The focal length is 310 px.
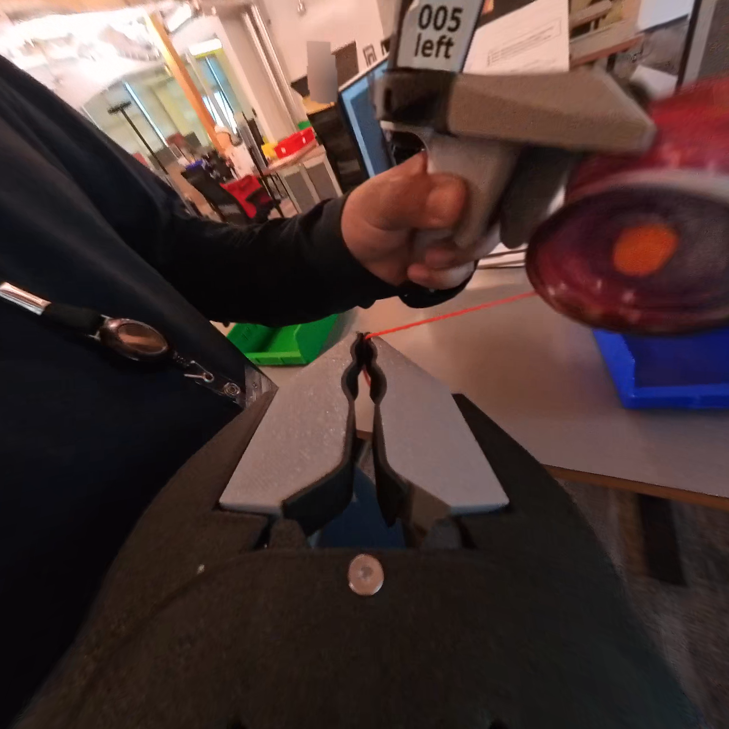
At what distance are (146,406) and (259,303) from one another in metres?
0.149

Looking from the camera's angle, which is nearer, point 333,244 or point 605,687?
point 605,687

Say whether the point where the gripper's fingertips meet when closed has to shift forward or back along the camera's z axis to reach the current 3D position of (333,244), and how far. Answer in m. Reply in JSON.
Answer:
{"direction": "forward", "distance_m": 0.070}

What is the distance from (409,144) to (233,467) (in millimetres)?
214

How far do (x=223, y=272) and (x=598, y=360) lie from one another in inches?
21.35

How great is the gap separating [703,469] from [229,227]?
0.580 metres

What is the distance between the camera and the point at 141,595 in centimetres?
5.0

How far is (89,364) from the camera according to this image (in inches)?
6.24

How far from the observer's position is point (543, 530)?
6.0 cm

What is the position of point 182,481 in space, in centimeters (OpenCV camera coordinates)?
(-4.1, 2.6, 6.9)

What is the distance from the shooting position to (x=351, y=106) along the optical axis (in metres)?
0.832

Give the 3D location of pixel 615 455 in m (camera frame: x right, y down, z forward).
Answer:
(0.316, 0.115, 0.385)

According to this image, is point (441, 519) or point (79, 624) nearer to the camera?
point (441, 519)

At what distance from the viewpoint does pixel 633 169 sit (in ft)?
0.242

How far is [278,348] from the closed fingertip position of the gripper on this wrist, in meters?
0.686

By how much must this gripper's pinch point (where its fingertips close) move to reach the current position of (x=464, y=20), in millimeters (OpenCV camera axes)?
(54, -169, 10)

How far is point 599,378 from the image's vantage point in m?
0.460

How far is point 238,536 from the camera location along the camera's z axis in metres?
0.058

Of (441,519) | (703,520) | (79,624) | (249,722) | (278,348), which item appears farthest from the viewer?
(703,520)

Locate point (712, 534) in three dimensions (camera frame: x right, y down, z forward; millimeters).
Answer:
(962, 470, 846)

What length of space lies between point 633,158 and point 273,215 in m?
4.364

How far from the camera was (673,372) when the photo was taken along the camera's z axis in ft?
1.407

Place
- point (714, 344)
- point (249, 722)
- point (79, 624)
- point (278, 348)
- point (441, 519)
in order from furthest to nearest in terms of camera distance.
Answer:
point (278, 348), point (714, 344), point (79, 624), point (441, 519), point (249, 722)

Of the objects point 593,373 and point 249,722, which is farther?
point 593,373

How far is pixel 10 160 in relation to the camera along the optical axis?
0.168m

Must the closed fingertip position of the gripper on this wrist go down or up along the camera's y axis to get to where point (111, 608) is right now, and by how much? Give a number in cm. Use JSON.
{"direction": "down", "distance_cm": 5.3}

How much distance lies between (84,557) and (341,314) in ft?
2.350
